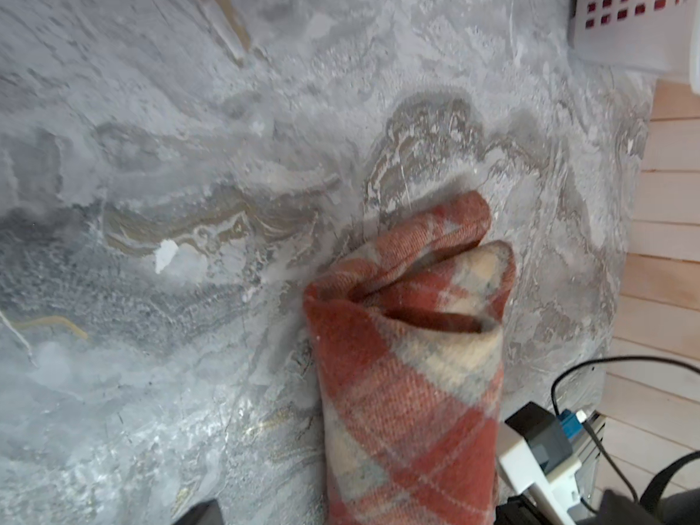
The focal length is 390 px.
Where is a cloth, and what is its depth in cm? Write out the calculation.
Pixel: (405, 309)
Opposite edges: (324, 427), (499, 407)
Apparent size = √((499 − 324)² + (427 − 407)²) = 176 px
True size ≈ 9.1 cm
Distance = focal length × true size ÷ apparent size = 390 × 9.1 ÷ 176 = 20.2 cm
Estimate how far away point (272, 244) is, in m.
0.184
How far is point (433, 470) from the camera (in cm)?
19.4
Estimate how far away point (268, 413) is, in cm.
20.2
